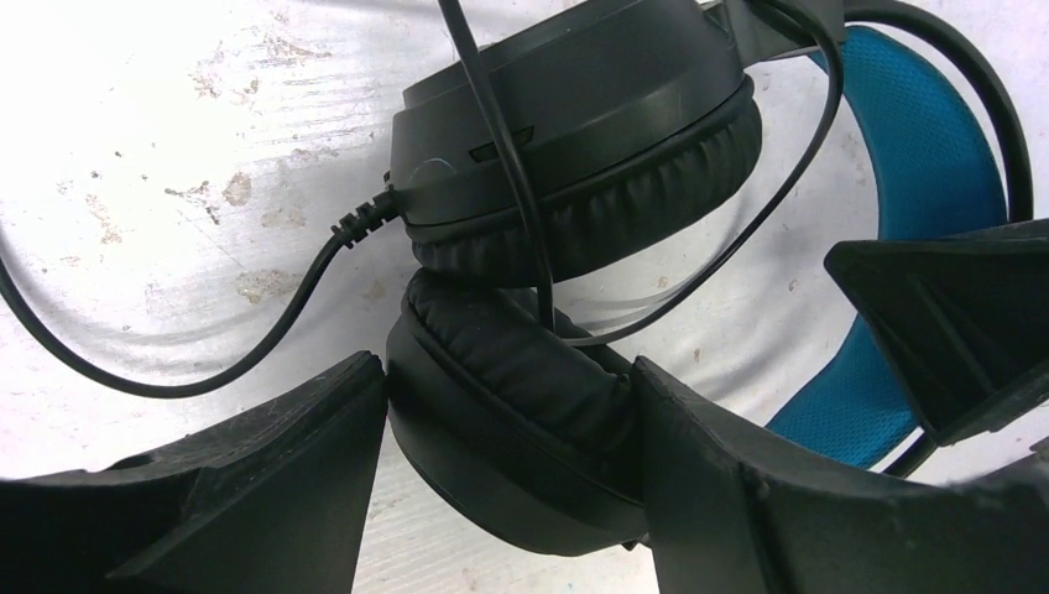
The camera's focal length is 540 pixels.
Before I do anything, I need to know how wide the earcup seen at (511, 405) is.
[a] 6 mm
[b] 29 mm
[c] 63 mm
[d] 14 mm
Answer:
[c] 63 mm
